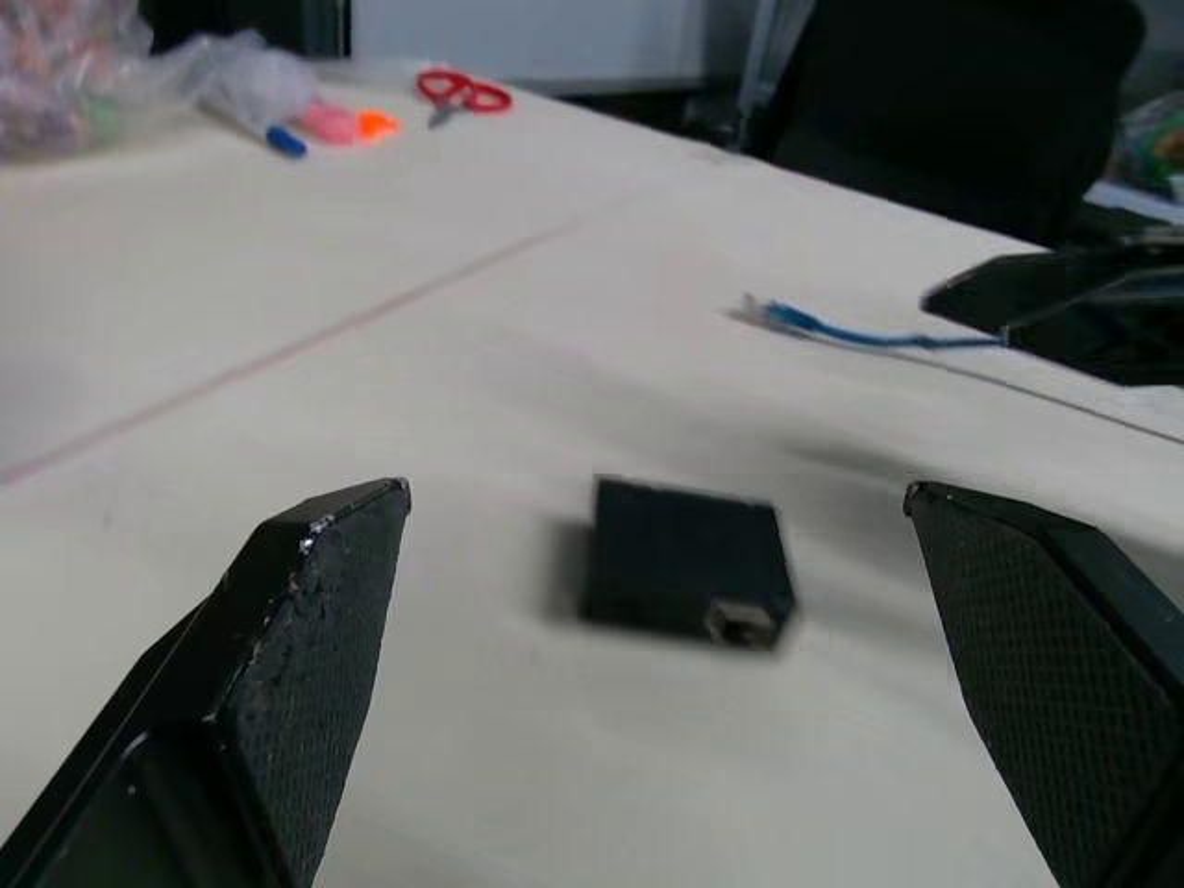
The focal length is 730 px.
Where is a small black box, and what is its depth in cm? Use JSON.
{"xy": [689, 565], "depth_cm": 18.0}
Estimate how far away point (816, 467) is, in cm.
24.6
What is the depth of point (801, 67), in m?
0.961
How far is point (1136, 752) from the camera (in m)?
0.061
